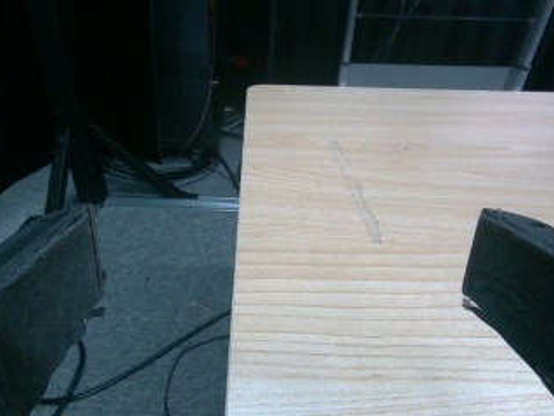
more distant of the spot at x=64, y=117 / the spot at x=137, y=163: the spot at x=137, y=163
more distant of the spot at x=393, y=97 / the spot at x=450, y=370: the spot at x=393, y=97
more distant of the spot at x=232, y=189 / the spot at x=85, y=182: the spot at x=232, y=189
